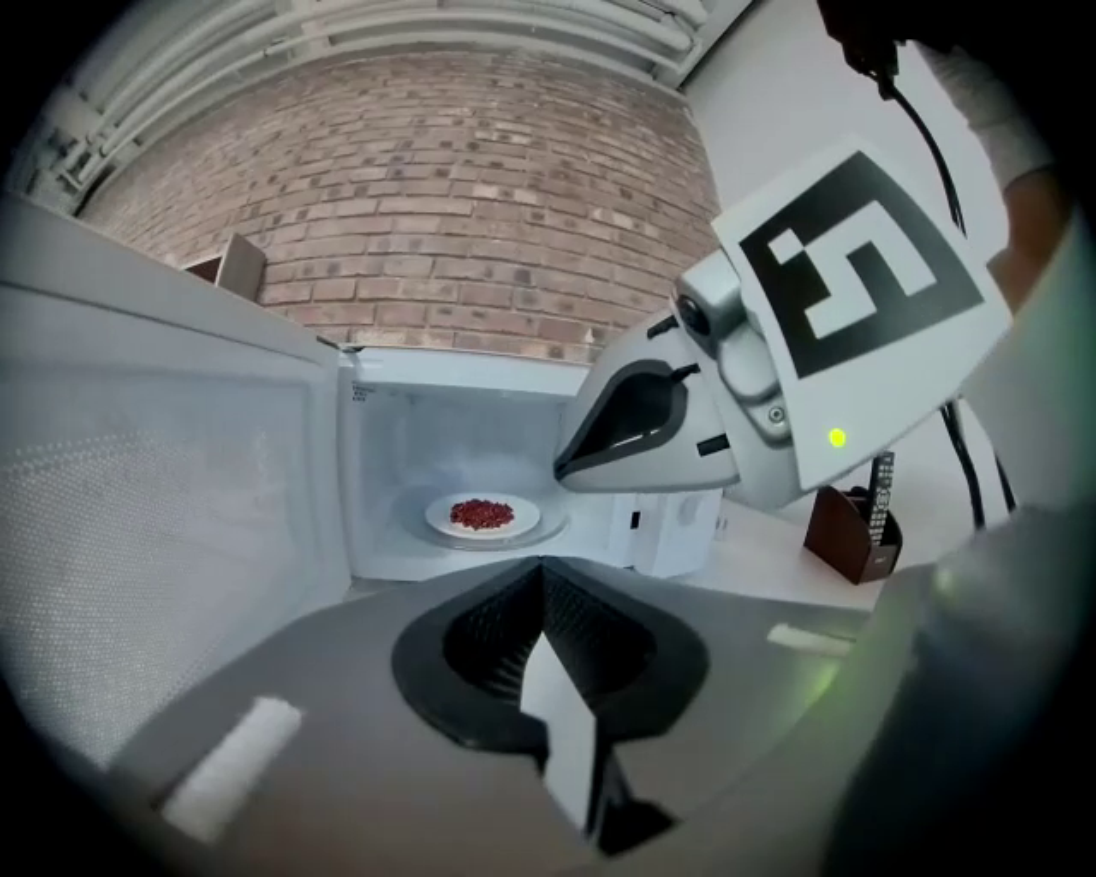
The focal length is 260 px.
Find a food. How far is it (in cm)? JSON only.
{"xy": [476, 513], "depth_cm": 32.7}
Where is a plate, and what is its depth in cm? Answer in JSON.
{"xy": [526, 516], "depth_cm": 33.1}
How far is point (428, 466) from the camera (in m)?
0.47
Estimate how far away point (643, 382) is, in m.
0.13
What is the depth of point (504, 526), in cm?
30.5
